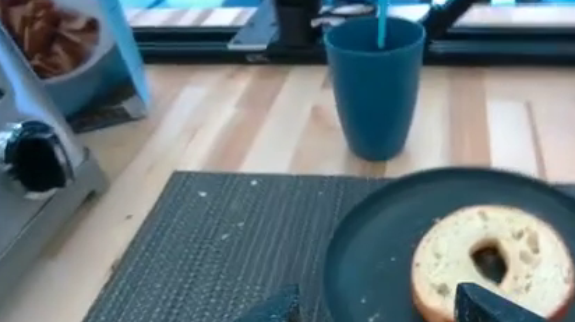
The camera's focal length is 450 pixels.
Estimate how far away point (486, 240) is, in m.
0.292
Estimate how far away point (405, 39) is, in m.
0.370
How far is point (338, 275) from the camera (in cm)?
29.4
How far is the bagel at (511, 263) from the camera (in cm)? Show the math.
Physical size ≈ 9.9 cm
Edge pixels: (412, 283), (568, 252)
Apparent size = sqrt((568 - 412)^2 + (283 - 252)^2) = 159 px
Distance from the camera = focal length * physical size / apparent size = 450 * 9.9 / 159 = 28.0 cm
